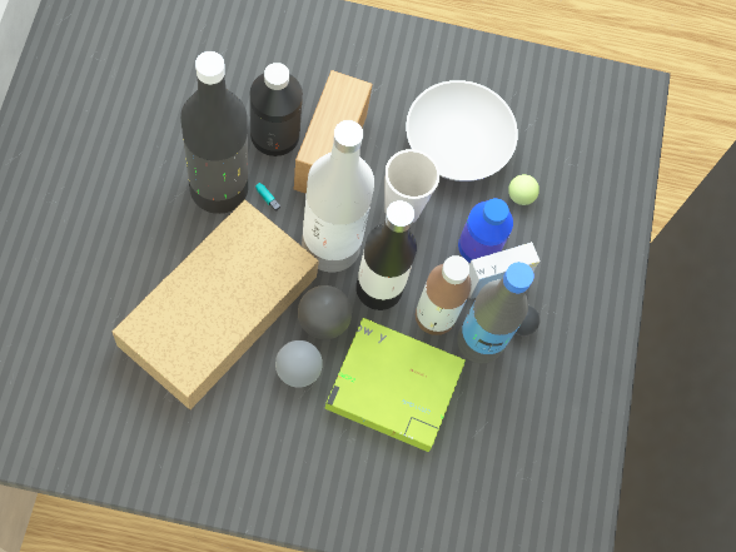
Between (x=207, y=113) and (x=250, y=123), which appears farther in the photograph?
(x=250, y=123)

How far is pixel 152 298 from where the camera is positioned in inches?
53.46

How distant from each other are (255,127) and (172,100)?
0.144 m

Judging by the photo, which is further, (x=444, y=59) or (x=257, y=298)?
(x=444, y=59)

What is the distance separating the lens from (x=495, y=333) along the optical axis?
1.316 metres

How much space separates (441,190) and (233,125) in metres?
0.338

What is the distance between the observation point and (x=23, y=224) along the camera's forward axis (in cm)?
143.9

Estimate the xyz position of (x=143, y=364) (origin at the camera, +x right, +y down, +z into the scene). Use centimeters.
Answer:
(-26.9, 10.6, 136.2)

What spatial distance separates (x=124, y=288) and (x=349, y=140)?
402mm

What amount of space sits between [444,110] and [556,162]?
16.6cm

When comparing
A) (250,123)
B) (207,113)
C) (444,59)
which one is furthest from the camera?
(444,59)

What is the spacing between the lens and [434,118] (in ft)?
5.045

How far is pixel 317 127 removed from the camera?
1.428 m

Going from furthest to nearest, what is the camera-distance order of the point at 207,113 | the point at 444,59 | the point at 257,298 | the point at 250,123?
the point at 444,59 > the point at 250,123 > the point at 257,298 > the point at 207,113

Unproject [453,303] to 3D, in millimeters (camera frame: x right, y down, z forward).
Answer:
(100, 32, 1328)

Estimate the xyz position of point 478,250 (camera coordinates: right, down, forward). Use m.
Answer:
(0.139, -0.031, 1.432)

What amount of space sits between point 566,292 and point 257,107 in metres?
0.460

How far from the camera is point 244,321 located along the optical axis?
1.358m

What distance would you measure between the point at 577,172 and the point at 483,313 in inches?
13.30

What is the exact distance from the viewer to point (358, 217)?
1.311 metres

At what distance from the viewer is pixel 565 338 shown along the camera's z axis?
1449 mm

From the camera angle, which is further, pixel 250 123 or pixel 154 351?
pixel 250 123

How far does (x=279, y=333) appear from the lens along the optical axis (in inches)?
55.79
